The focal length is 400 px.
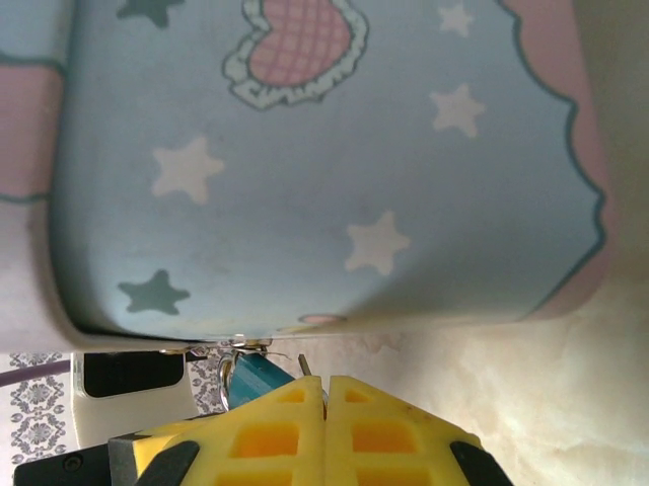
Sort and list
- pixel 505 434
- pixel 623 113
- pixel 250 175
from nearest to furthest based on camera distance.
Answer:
pixel 250 175
pixel 623 113
pixel 505 434

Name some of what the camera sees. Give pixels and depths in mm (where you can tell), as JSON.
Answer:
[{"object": "tin box", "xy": [325, 163], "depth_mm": 59}, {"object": "padlock", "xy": [256, 376]}, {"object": "key", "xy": [302, 366]}]

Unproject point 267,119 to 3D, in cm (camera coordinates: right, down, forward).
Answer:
(-0.8, -1.9, 5.8)

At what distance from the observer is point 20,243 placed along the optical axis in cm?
5.1

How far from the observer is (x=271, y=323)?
64 mm

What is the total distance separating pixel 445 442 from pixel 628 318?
0.167 ft

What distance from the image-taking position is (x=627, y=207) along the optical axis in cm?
8.0

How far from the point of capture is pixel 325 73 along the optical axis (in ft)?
0.197

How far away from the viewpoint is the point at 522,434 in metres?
0.114

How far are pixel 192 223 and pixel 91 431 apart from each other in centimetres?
16.7

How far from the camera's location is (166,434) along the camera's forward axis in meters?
0.110

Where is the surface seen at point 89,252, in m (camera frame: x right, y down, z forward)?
(-0.032, 0.001, 0.054)

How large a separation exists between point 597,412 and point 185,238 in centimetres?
9.8

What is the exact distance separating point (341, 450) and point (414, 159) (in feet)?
0.153

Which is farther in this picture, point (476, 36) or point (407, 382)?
point (407, 382)

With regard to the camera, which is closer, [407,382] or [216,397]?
[407,382]

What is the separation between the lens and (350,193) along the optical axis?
2.38 inches

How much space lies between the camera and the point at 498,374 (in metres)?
0.121
